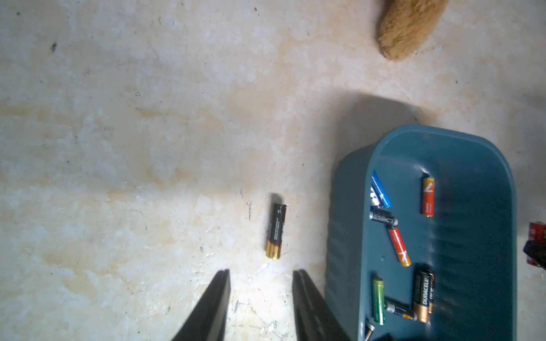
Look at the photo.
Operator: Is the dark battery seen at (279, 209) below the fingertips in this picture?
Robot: nope
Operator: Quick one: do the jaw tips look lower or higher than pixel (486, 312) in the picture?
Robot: higher
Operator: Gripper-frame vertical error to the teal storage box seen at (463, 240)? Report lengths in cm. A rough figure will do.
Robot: 7 centimeters down
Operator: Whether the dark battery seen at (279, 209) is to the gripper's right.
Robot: yep
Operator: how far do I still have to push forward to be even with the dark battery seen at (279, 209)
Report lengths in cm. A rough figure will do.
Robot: 8 centimeters
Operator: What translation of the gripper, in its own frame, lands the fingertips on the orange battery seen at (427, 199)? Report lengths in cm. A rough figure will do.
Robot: 19 centimeters right / 4 centimeters down / 12 centimeters forward
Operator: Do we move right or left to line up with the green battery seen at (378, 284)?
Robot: right
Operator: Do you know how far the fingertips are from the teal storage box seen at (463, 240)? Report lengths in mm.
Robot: 246 millimeters
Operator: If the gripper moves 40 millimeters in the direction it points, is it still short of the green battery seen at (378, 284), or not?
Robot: yep
